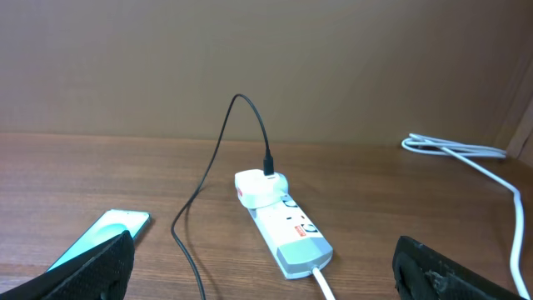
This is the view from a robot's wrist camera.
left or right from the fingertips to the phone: left
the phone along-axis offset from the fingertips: 22 cm
